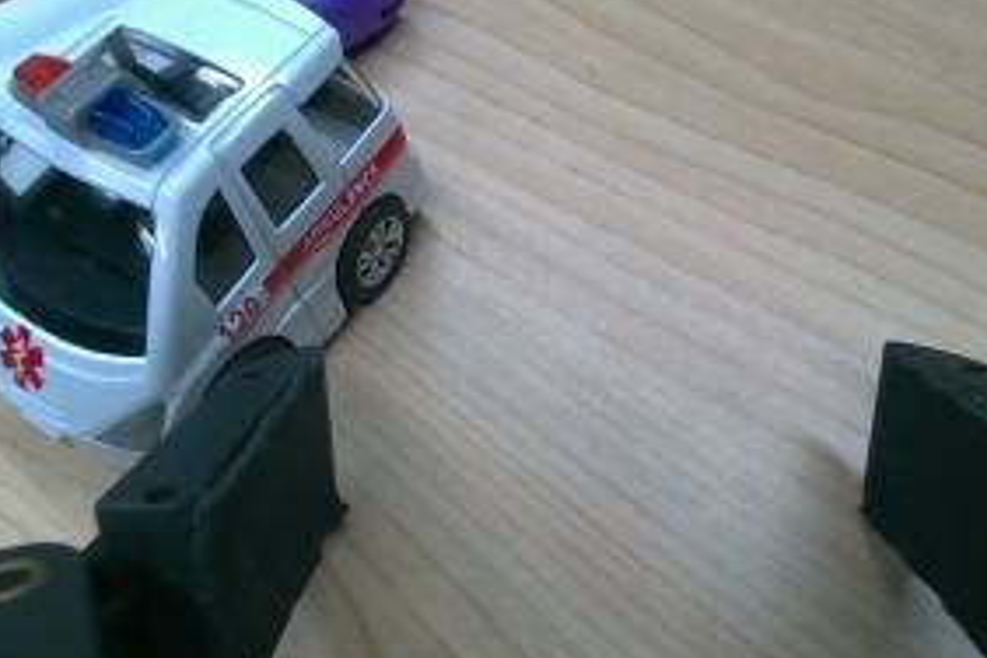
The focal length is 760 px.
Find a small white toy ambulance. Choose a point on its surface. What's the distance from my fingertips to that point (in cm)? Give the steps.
Where the fingertips would meet: at (594, 380), depth ≈ 11.2 cm
Small white toy ambulance: at (197, 197), depth ≈ 8.7 cm
Ahead = object depth − fingertip depth = 8.7 − 11.2 = -2.5 cm
Right of the fingertips ≈ -4.7 cm
Down from the fingertips ≈ -2.2 cm
Distance = √(ahead² + right² + down²) = √((-2.5)² + (-4.7)² + (-2.2)²) = 5.8 cm
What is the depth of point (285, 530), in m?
0.073
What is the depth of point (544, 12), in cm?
15.4
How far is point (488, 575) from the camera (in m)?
0.100
